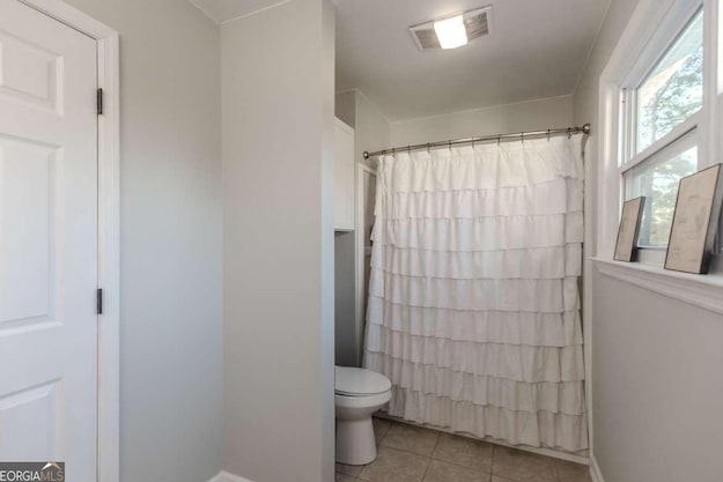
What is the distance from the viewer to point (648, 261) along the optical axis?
1.22 metres

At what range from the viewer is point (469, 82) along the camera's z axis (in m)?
2.33

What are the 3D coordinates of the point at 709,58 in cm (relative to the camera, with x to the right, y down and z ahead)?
(89, -47, 84)

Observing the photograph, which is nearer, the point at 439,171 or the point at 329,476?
the point at 329,476

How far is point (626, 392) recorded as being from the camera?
51.3 inches

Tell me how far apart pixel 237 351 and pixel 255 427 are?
0.39 meters

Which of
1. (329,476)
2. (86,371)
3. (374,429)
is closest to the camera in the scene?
(86,371)

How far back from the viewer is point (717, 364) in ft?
2.39

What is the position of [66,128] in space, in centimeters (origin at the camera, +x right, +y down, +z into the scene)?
(-103, -39, 114)

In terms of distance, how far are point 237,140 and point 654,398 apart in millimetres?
1998

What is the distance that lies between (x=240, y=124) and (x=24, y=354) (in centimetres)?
125

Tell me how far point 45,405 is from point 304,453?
3.36ft

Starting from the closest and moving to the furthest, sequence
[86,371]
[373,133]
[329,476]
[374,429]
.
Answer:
[86,371] < [329,476] < [374,429] < [373,133]

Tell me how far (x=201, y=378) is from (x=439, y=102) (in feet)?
8.29

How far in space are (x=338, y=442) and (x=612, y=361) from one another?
1.51 m

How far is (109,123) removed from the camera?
1.25 meters

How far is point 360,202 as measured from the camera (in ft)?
8.16

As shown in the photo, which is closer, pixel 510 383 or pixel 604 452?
pixel 604 452

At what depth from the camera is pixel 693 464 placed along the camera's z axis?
0.83 metres

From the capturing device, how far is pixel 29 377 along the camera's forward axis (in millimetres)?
1064

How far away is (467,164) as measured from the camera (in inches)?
85.6

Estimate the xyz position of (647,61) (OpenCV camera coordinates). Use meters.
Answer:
(1.15, -0.72, 1.32)

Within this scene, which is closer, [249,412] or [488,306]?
[249,412]
